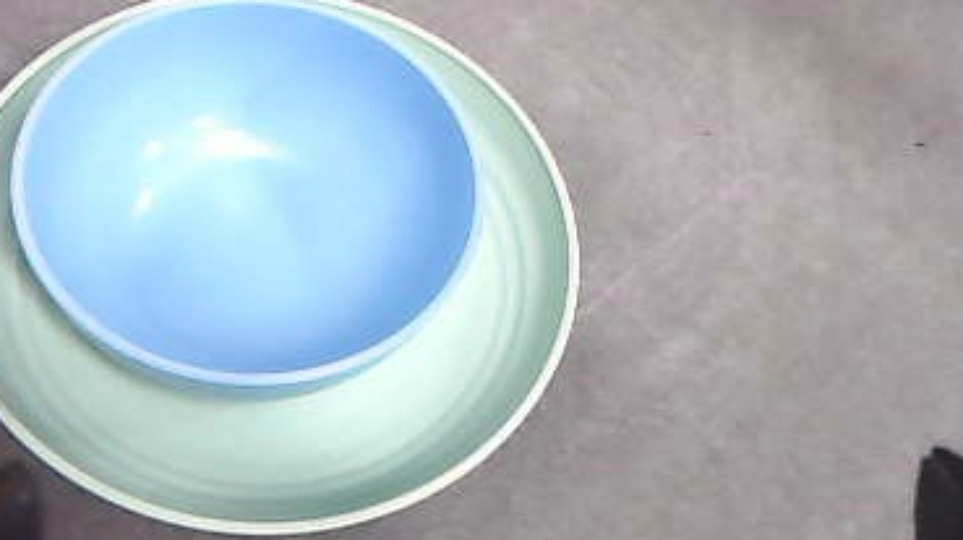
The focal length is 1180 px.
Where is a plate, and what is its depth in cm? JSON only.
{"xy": [351, 450], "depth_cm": 35.8}
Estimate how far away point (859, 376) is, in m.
0.424
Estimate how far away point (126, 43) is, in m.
0.369
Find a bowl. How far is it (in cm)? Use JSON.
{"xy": [246, 176], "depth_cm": 41.9}
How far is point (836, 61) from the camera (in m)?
0.506
